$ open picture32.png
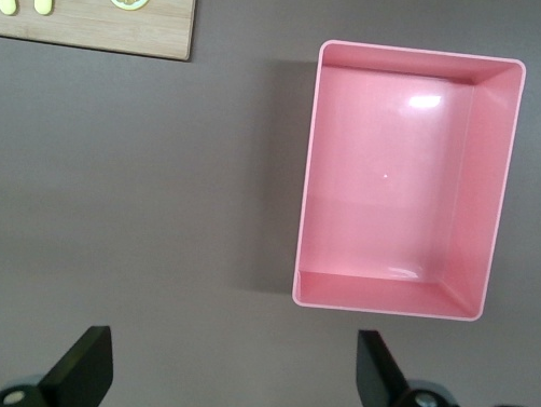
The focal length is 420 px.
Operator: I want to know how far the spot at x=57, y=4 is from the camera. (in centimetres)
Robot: approx. 54.8 centimeters
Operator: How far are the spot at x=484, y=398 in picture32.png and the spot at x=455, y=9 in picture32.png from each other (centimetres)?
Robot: approx. 58.6 centimeters
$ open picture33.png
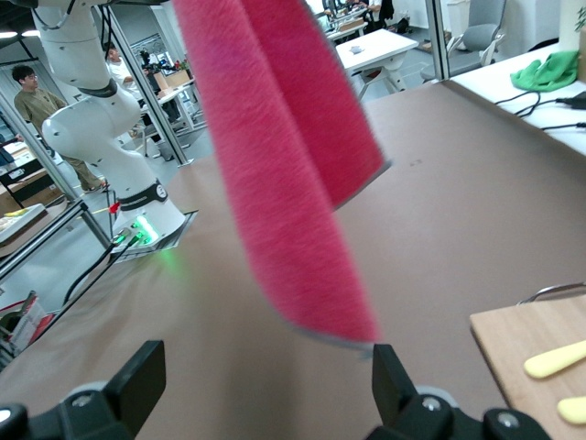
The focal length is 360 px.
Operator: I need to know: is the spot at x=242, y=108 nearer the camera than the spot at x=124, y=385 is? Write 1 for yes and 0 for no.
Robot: 0
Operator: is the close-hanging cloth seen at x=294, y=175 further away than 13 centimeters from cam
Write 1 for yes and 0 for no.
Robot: 1
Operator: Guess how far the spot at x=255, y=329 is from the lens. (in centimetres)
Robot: approx. 57.2 centimeters
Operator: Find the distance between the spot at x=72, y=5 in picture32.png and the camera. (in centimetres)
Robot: approx. 54.8 centimeters
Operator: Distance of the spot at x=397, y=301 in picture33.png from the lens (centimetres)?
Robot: approx. 52.4 centimeters
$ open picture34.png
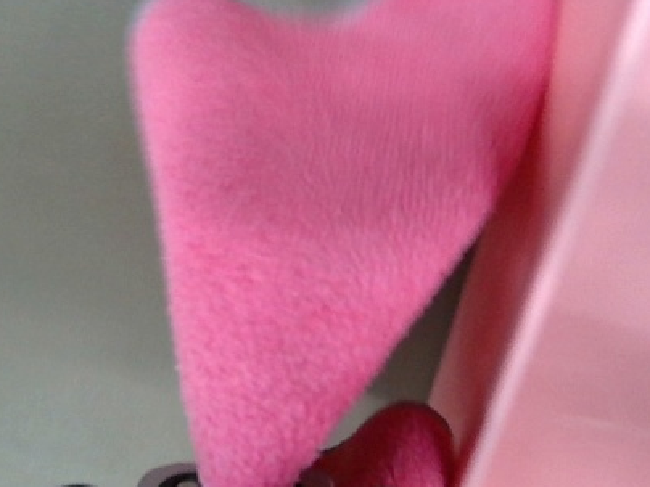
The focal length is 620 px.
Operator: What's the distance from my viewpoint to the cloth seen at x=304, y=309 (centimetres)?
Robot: approx. 13.3 centimeters
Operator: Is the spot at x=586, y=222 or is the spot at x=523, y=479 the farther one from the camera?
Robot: the spot at x=523, y=479
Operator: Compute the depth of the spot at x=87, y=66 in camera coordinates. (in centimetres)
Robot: approx. 23.3 centimeters
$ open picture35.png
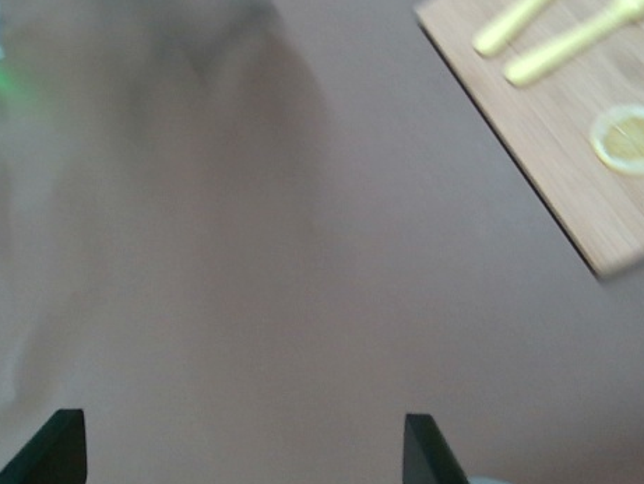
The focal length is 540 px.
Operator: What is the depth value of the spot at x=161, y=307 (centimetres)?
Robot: approx. 61.8 centimeters
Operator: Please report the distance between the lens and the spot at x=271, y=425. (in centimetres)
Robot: approx. 53.2 centimeters
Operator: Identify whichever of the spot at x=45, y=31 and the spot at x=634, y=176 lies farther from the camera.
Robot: the spot at x=45, y=31
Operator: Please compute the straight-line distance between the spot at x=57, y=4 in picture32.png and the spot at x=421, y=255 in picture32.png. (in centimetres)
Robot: approx. 62.3 centimeters
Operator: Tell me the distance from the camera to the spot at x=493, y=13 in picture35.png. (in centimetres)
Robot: approx. 55.8 centimeters
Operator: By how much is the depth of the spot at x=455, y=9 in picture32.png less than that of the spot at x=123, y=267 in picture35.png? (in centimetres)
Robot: 9.3 centimeters
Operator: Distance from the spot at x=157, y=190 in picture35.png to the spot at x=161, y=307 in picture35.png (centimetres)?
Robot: approx. 15.0 centimeters
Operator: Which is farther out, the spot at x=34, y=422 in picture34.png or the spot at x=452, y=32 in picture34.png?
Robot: the spot at x=34, y=422 in picture34.png
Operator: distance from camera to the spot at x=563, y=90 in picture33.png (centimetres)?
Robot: approx. 93.6 centimeters
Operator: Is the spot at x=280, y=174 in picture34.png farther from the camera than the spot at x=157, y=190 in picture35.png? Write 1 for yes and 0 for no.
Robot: 0
